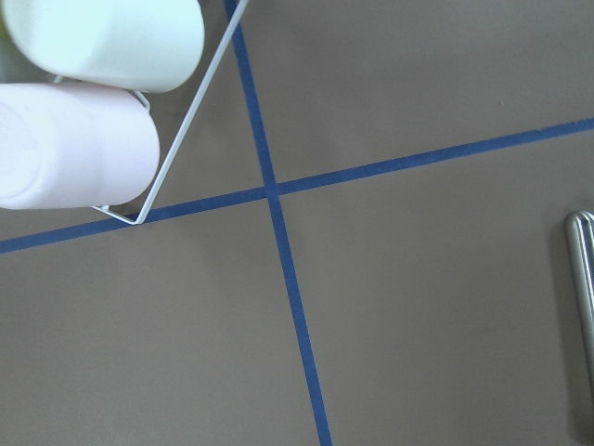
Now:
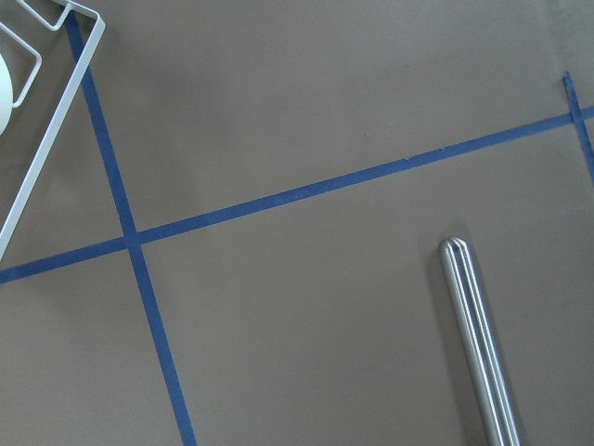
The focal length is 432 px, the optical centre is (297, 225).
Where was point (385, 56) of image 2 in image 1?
[526, 24]
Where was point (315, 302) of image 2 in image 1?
[438, 263]
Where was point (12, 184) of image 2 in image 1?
[167, 130]
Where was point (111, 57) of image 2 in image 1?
[262, 13]
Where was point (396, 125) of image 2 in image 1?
[532, 95]
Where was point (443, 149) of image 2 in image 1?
[576, 121]
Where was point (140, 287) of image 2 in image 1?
[276, 235]
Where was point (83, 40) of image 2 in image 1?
out of view
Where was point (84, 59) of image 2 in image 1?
[237, 15]
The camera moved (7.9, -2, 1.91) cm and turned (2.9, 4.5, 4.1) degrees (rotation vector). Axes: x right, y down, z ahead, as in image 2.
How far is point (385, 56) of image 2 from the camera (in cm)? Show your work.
Same point in image 1: (526, 24)
Lens distortion: small
With the camera's turn undone = (526, 24) rotated by (-2.9, -4.5, -4.1) degrees = (467, 43)
Disparity in x = 467 - 385 = 82 px
Pixels from centre = 467 - 297 = 170 px
Depth = (focal length × move right - pixels from centre × move ahead) / disparity = (432 × 7.9 - 170 × 1.91) / 82 = (3412.8 - 324.7) / 82 = 3088.1 / 82 = 37.7 cm
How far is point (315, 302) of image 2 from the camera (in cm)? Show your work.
Same point in image 1: (438, 263)
Lens distortion: small
With the camera's turn undone = (438, 263) rotated by (-2.9, -4.5, -4.1) degrees = (405, 275)
Disparity in x = 405 - 315 = 90 px
Pixels from centre = 405 - 297 = 108 px
Depth = (focal length × move right - pixels from centre × move ahead) / disparity = (432 × 7.9 - 108 × 1.91) / 90 = (3412.8 - 206.28) / 90 = 3206.52 / 90 = 35.6 cm
